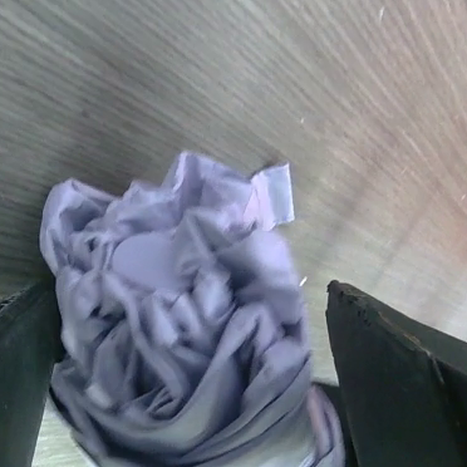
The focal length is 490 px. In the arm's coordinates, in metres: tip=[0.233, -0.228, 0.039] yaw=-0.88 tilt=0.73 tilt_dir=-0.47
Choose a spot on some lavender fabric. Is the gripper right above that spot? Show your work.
Lavender fabric: at (182, 382)
Where the gripper would land: (193, 293)
Offset right in the picture ≈ -0.025 m
Offset up in the picture ≈ 0.006 m, ignoring height (the point only appears below the landing spot because of the viewpoint)
Picture right, in the arm's axes = (cos(yaw), sin(yaw)) = (cos(-0.88), sin(-0.88)) = (0.637, -0.771)
Picture up, in the arm's axes = (-sin(yaw), cos(yaw)) = (0.771, 0.637)
Move = offset right × picture right + offset up × picture up = -0.025 × (0.637, -0.771) + 0.006 × (0.771, 0.637) = (-0.011, 0.023) m
Target = tip + move = (0.233, -0.228) + (-0.011, 0.023) = (0.222, -0.205) m
Length of the move = √((-0.011)² + 0.023²) = 0.025 m
Lined up (within 0.02 m)? 0.025 ≥ 0.02, so no
